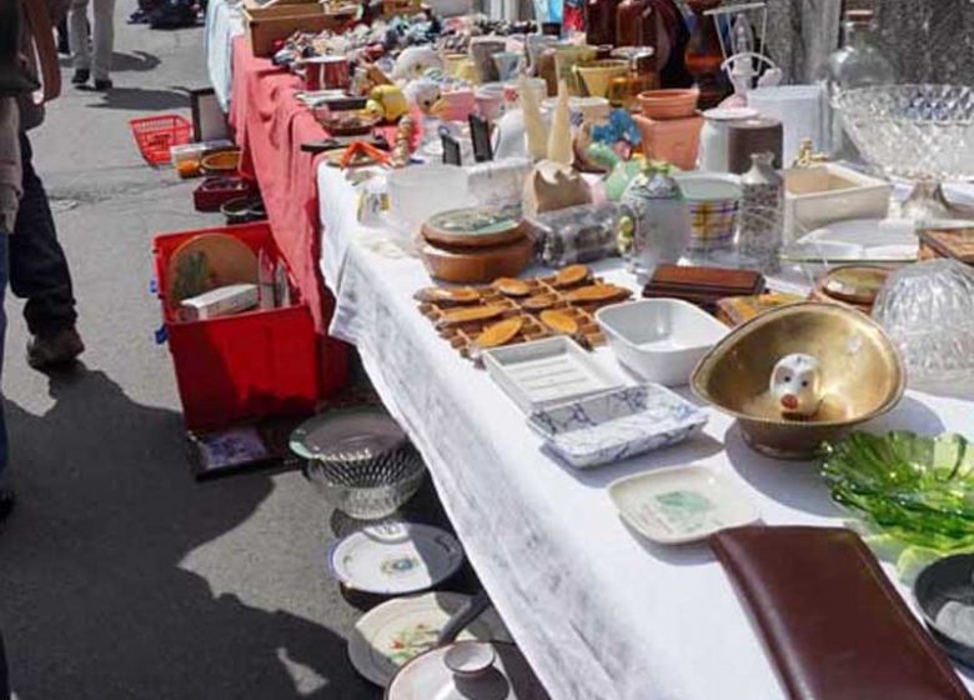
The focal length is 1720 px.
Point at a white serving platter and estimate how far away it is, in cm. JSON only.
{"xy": [681, 504], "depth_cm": 185.6}
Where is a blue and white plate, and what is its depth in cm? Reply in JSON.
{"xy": [617, 424], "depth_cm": 200.0}
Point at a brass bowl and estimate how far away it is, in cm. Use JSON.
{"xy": [838, 358], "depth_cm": 201.4}
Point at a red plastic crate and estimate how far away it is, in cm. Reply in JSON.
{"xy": [240, 349], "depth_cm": 372.9}
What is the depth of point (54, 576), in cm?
330.3
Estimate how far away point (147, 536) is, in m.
3.452
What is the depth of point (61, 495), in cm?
364.3
